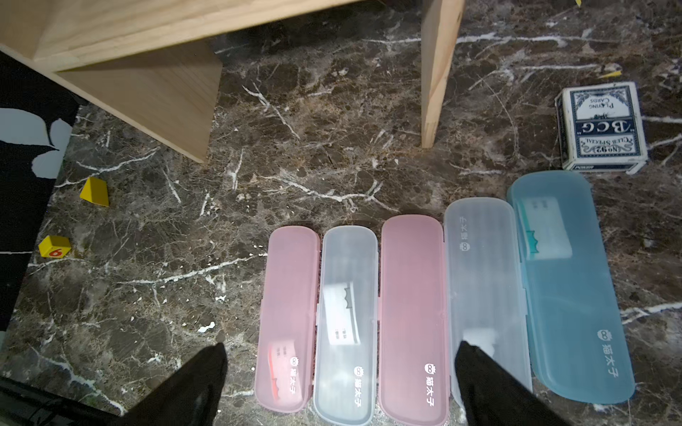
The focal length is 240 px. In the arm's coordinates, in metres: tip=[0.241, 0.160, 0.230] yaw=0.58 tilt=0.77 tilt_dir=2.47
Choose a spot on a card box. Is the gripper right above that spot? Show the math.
Card box: pixel (601, 126)
Going straight down, the gripper lands at: (388, 309)
Error right in the image: about 0.244 m
Error up in the image: about 0.189 m
Image right, in the arm's axes = (cos(yaw), sin(yaw)) = (cos(0.58), sin(0.58)) = (0.836, 0.548)
Image up, in the arm's axes = (-sin(yaw), cos(yaw)) = (-0.548, 0.836)
Move = error right * image right + error up * image up = 0.244 * (0.836, 0.548) + 0.189 * (-0.548, 0.836) = (0.100, 0.292) m
Target = tip + move = (0.241, 0.160) + (0.100, 0.292) = (0.341, 0.452) m
Length of the move = sqrt(0.100^2 + 0.292^2) = 0.309 m
Lined up (within 0.02 m)? 0.309 >= 0.02, so no
